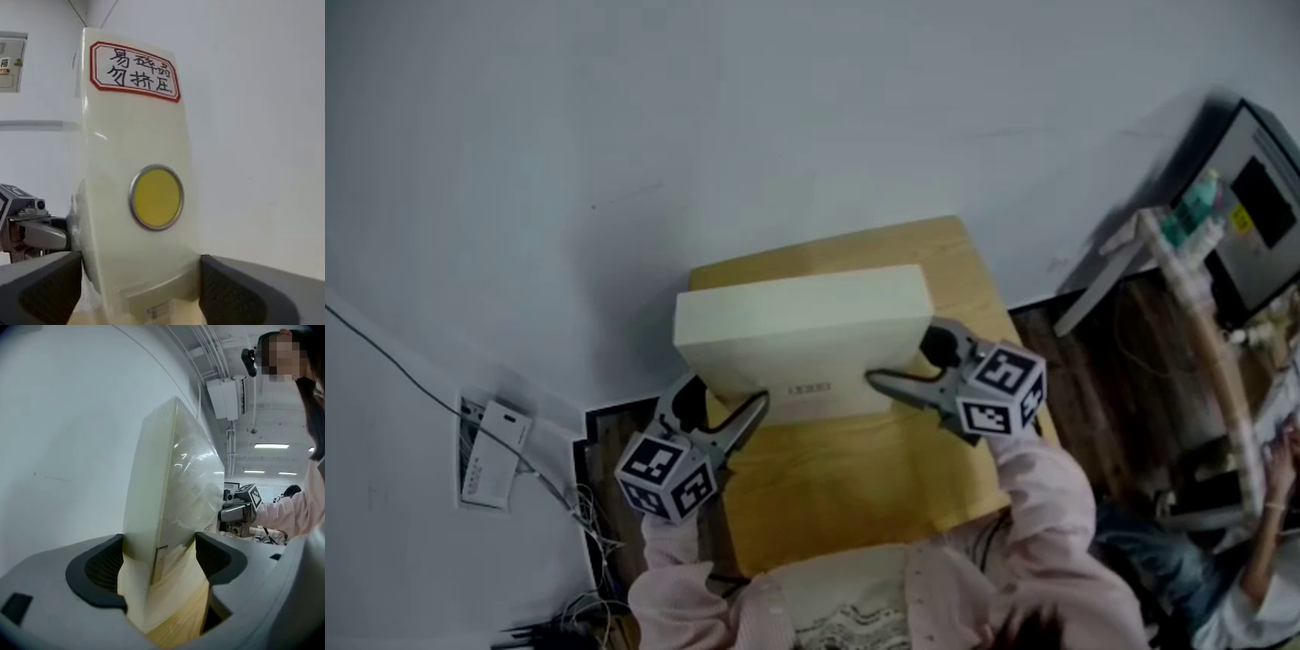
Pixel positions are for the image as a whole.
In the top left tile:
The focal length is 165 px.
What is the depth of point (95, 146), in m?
0.082
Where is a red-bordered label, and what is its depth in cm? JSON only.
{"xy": [135, 70], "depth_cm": 9.3}
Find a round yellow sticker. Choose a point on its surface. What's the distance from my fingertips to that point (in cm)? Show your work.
Where the fingertips would meet: pixel (131, 246), depth ≈ 10.7 cm
Round yellow sticker: pixel (156, 196), depth ≈ 9.0 cm
Forward = object depth - fingertip depth = 9.0 - 10.7 = -1.7 cm
Right of the fingertips ≈ 1.5 cm
Down from the fingertips ≈ -3.7 cm
Distance = √(forward² + right² + down²) = √((-1.7)² + 1.5² + (-3.7)²) = 4.3 cm
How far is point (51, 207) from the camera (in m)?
0.875
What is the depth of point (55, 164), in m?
0.912
